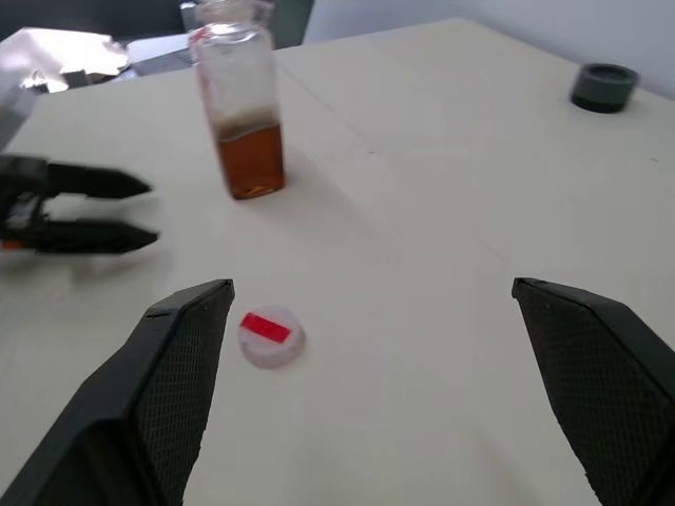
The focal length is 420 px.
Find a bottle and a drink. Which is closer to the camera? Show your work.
Bottle: at (230, 47), depth ≈ 30.3 cm
Drink: at (251, 157), depth ≈ 36.5 cm
Compare the depths: 30.3 < 36.5
Closer to the camera: bottle
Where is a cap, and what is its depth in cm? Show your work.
Location: (603, 89)
Opposite edges: (577, 79), (630, 96)
Apparent size = √((630 − 577)² + (96 − 79)²) = 56 px
True size ≈ 6.4 cm
Distance = focal length × true size ÷ apparent size = 420 × 6.4 ÷ 56 = 48.0 cm
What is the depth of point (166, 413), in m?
0.064
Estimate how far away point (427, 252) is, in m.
0.330
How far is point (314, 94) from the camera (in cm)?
55.5
